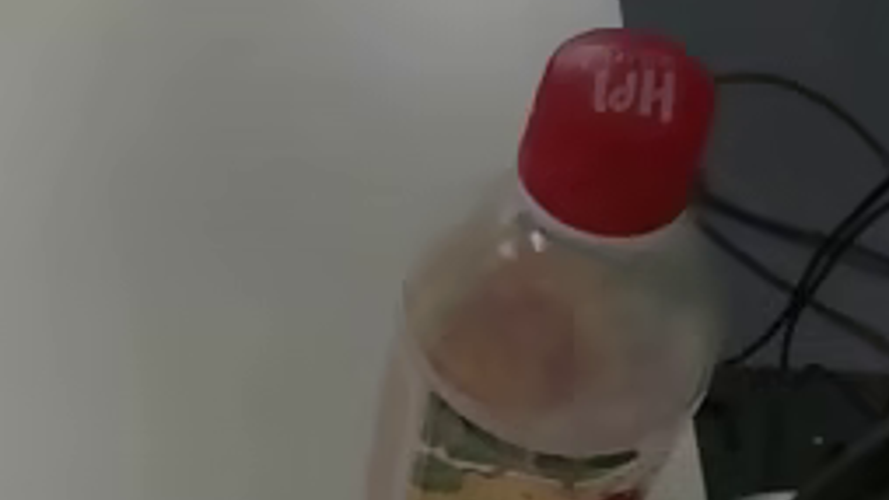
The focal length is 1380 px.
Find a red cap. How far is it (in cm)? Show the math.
Location: (617, 134)
Endpoints: (588, 228), (645, 33)
Span in the image = √((645 − 588)² + (228 − 33)²) = 203 px
Real span ≈ 3.6 cm
Depth = focal length × real span ÷ span in the image = 1380 × 3.6 ÷ 203 = 24.5 cm
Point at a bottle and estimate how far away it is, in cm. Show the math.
Location: (530, 386)
Endpoints: (404, 294), (675, 441)
Span in the image = √((675 − 404)² + (441 − 294)²) = 308 px
Real span ≈ 6.2 cm
Depth = focal length × real span ÷ span in the image = 1380 × 6.2 ÷ 308 = 27.8 cm
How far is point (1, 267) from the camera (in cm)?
47.5
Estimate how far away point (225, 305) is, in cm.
46.9
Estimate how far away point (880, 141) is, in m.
1.583
